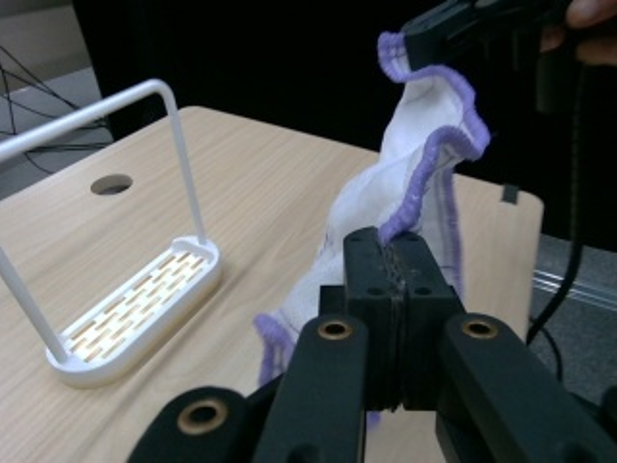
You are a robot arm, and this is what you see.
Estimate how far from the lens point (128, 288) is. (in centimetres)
40.2 centimetres
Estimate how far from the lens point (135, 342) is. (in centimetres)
34.9 centimetres
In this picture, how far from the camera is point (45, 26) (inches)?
62.4 inches
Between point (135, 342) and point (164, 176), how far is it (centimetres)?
28.4 centimetres
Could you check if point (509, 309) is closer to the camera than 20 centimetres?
no
